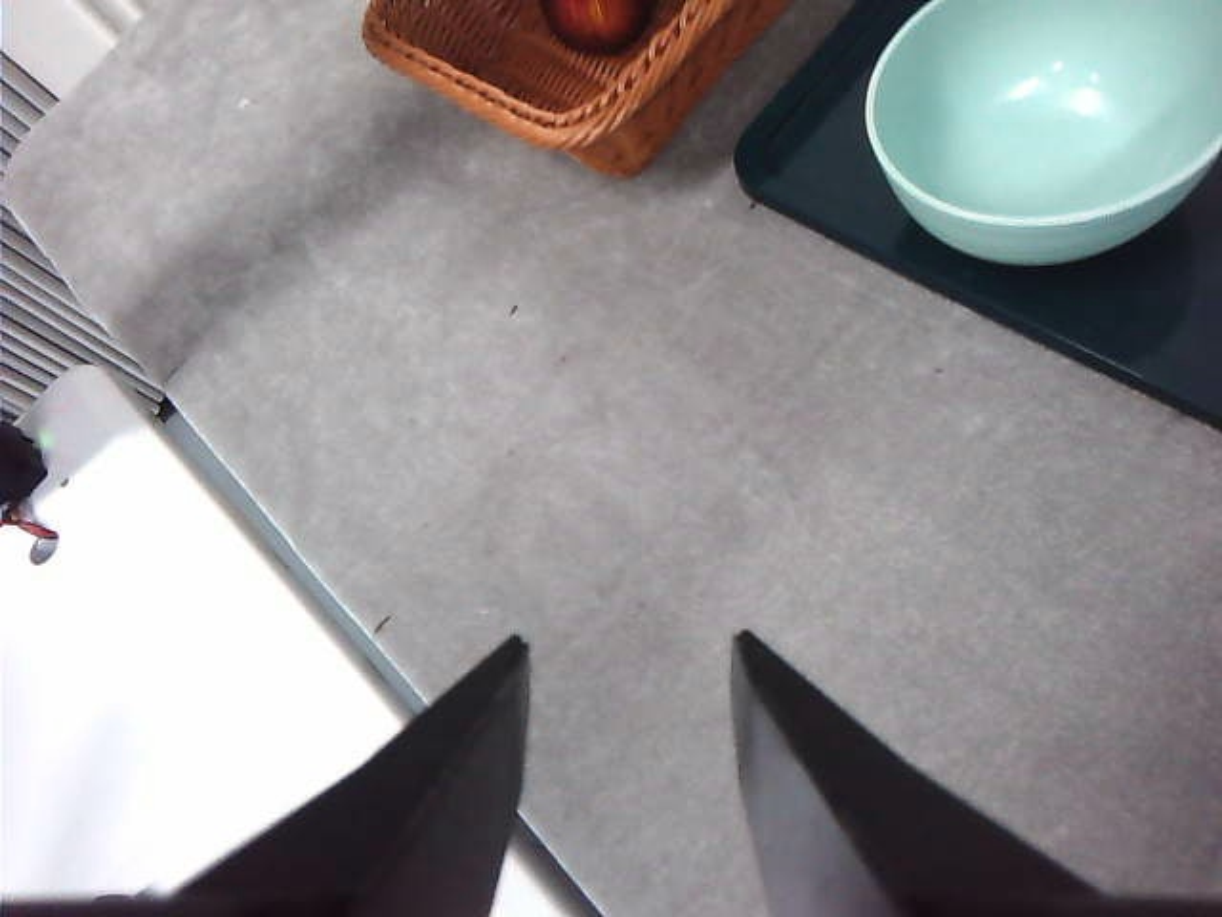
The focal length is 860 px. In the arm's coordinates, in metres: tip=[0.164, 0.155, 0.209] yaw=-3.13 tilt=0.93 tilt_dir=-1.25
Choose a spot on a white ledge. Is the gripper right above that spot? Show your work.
White ledge: at (172, 728)
Spot straight below the gripper: (850, 811)
Offset right in the picture ≈ -0.293 m
Offset up in the picture ≈ 0.043 m
Picture right, in the arm's axes = (cos(yaw), sin(yaw)) = (cos(-3.13), sin(-3.13)) = (-1.000, -0.012)
Picture up, in the arm's axes = (-sin(yaw), cos(yaw)) = (0.012, -1.000)
Move = offset right × picture right + offset up × picture up = -0.293 × (-1.000, -0.012) + 0.043 × (0.012, -1.000) = (0.294, -0.039) m
Goal = tip + move = (0.164, 0.155) + (0.294, -0.039) = (0.458, 0.116) m
Length of the move = √(0.294² + (-0.039)²) = 0.297 m
Lined up (within 0.02 m)? 0.297 ≥ 0.02, so no
